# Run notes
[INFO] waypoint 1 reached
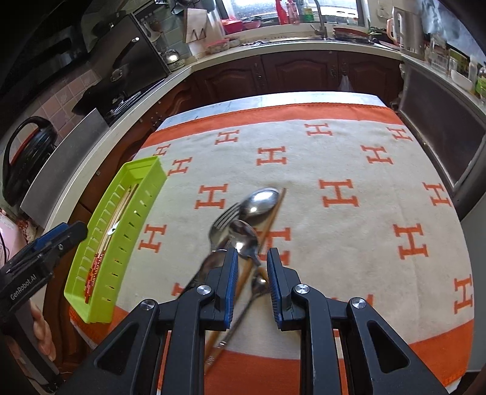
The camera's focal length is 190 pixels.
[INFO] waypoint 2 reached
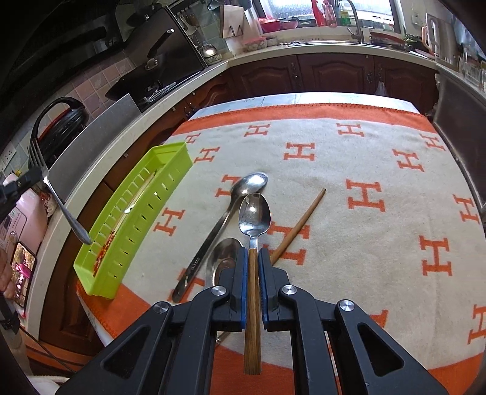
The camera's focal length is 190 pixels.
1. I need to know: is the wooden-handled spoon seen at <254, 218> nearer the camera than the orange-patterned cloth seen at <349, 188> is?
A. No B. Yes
B
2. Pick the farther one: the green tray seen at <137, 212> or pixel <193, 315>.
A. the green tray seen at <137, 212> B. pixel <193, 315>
A
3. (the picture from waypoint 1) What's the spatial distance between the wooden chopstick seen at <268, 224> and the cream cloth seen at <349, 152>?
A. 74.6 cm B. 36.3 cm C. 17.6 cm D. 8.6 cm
C
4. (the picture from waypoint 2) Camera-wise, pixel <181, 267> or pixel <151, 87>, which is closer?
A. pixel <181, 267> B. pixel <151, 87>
A
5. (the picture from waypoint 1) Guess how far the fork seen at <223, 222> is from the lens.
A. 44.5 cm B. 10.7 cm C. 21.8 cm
C
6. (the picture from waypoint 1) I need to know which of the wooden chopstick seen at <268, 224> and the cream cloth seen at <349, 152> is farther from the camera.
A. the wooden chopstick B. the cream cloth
B
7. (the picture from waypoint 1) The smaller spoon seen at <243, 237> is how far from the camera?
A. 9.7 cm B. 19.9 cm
B
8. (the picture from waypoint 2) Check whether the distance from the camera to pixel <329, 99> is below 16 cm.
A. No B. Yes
A
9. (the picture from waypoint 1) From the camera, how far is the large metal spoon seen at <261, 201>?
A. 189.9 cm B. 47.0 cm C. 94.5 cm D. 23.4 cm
D
